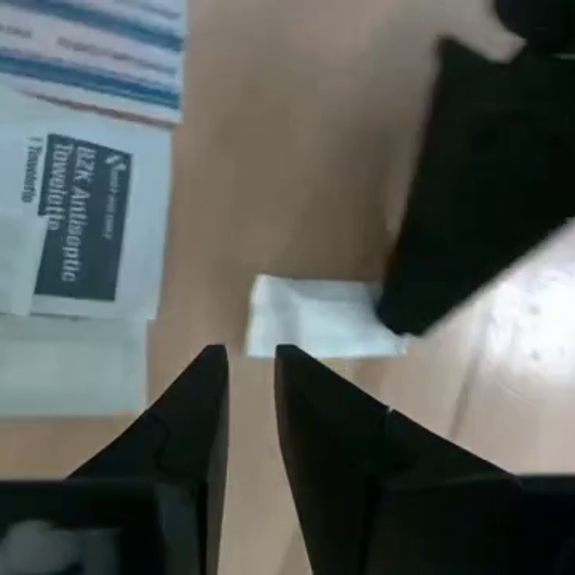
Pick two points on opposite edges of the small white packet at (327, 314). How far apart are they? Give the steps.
Real span ≈ 2.1 cm
Edges: (327, 281), (327, 356)
Span in the image = 356 − 281 = 75 px
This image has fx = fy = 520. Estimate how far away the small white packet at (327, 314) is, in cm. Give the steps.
Distance = focal length × real span ÷ span in the image = 520 × 2.1 ÷ 75 = 14.6 cm
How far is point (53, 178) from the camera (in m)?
0.118
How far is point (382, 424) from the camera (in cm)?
7.1
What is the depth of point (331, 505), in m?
0.074
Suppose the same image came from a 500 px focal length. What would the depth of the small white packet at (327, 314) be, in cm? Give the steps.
Distance = focal length × real span ÷ span in the image = 500 × 2.1 ÷ 75 = 14.0 cm
